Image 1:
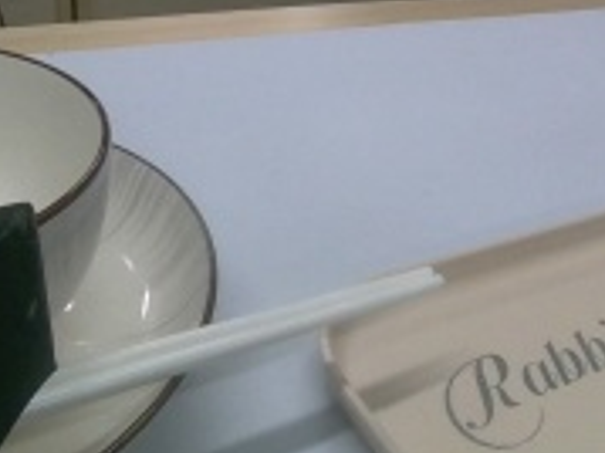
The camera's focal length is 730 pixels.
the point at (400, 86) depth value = 16 in
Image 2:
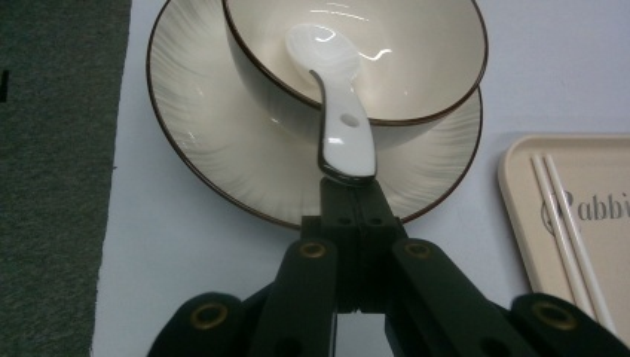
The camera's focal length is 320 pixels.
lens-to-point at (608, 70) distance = 11 in
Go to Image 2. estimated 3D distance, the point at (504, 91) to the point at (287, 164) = 7 in
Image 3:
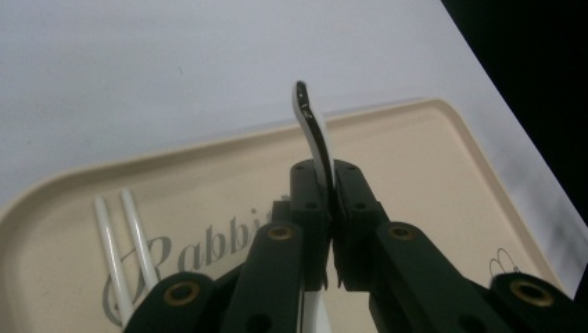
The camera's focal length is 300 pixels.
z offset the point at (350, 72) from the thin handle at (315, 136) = 7 in
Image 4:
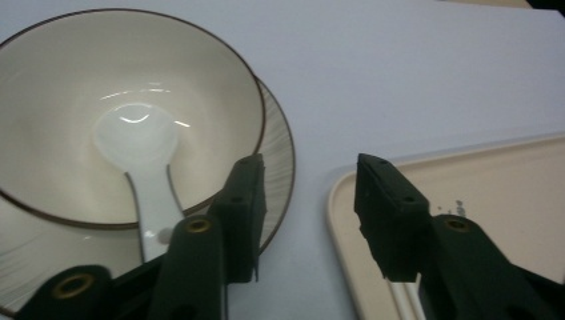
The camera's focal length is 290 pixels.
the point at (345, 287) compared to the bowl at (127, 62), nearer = The bowl at (127, 62)
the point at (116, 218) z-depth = 6 in
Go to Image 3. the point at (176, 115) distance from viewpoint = 6 in
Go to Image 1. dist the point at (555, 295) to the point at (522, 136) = 5 in
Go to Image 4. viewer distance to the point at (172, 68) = 7 in
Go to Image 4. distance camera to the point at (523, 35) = 17 in
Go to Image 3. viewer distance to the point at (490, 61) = 20 in
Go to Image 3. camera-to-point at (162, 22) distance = 7 in
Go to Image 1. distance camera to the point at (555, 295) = 10 in
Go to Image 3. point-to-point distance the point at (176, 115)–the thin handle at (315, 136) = 4 in
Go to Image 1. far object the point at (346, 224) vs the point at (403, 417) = The point at (346, 224)
